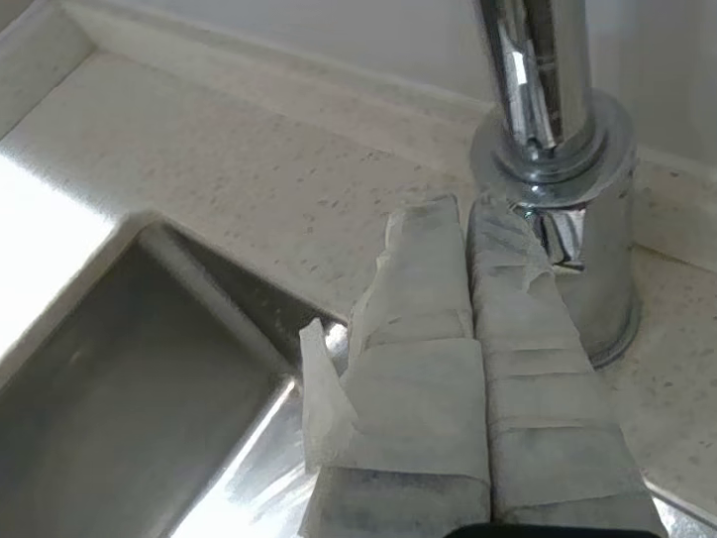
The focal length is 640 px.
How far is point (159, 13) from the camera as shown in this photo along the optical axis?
1.309 feet

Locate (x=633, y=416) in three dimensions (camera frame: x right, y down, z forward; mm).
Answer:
(101, 54, 230)

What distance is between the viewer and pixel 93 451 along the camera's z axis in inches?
16.05

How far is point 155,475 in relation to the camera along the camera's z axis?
1.489 feet

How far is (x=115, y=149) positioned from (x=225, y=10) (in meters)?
0.118

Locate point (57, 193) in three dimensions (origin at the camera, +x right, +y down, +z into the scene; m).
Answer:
(-0.185, -0.047, 0.403)

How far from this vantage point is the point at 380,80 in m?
0.311

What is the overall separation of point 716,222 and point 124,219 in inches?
11.96

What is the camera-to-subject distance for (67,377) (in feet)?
1.233

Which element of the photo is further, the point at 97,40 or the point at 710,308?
the point at 97,40

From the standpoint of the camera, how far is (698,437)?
0.220 meters

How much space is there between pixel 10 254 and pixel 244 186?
0.491 feet

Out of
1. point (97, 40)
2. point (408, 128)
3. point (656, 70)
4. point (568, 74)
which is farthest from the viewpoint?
point (97, 40)

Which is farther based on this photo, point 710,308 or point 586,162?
point 710,308

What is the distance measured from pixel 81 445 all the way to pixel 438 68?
0.305 meters

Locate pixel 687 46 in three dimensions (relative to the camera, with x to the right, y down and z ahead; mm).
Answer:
(104, -71, 194)

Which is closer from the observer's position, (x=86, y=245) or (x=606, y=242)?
(x=606, y=242)

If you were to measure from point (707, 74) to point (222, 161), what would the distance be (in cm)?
26.0

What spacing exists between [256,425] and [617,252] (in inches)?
14.63

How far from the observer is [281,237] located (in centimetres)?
33.1

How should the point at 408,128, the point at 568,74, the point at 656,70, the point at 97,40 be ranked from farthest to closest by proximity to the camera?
the point at 97,40 → the point at 408,128 → the point at 656,70 → the point at 568,74

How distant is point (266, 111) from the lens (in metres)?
0.383

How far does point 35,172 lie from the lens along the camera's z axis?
421mm
